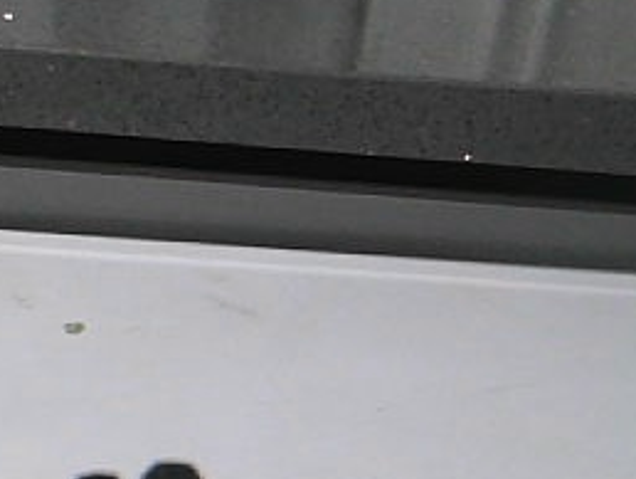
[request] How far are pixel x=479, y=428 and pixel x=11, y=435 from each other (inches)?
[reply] 7 inches
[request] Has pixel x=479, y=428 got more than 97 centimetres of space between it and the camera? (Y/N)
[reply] N
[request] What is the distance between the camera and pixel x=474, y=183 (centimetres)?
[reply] 63 centimetres
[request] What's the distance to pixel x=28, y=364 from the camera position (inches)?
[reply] 19 inches
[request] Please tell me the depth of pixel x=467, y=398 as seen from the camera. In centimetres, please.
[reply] 51 centimetres
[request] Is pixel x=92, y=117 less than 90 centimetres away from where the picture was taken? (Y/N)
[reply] Y
